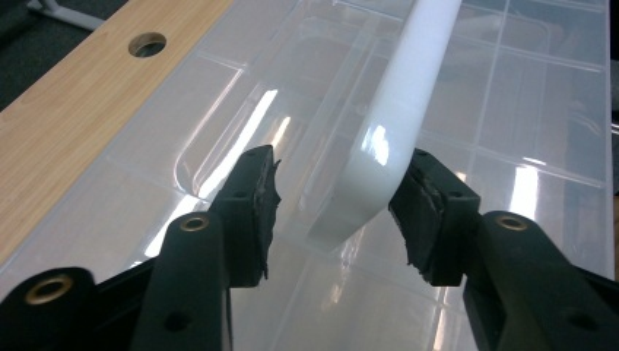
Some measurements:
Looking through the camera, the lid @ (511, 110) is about 35.6 centimeters away.
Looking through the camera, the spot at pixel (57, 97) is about 37.3 centimeters away.
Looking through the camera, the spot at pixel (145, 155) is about 33.3 centimeters away.
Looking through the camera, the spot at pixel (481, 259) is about 7.3 centimeters away.
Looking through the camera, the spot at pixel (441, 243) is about 8.1 centimeters away.
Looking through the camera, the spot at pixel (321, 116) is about 35.5 centimeters away.
